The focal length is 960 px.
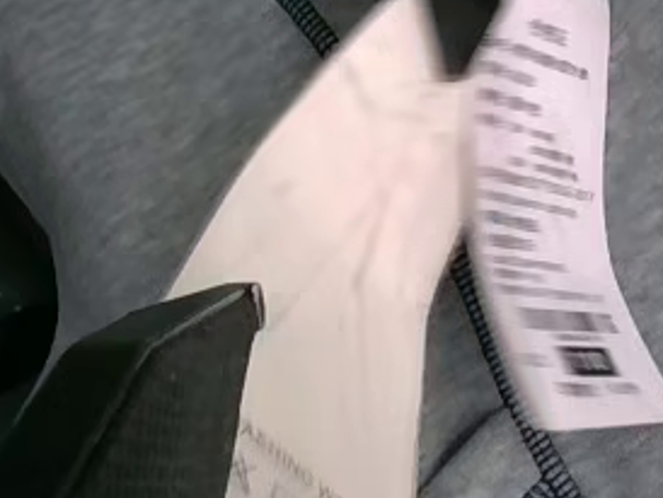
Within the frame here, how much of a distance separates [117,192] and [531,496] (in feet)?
0.390

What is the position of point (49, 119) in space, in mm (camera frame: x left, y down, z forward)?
(68, -32, 246)

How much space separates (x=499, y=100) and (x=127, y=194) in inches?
3.72

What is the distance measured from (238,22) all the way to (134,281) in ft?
0.223

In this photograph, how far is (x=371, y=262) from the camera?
0.553 feet

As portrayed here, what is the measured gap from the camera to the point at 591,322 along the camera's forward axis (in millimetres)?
187

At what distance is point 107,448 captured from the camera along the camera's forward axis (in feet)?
0.229

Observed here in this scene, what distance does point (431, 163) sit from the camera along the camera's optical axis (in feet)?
0.598

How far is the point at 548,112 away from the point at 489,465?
0.076 meters

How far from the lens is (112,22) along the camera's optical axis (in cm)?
24.6

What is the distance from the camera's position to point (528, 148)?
19.3cm

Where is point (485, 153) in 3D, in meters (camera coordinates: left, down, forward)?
(-0.030, -0.019, 0.187)

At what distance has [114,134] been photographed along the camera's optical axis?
0.239 m

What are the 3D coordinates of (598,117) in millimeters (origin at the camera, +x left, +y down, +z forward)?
(-60, -29, 207)

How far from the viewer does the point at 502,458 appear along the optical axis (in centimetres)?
20.0

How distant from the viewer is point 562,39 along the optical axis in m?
0.203
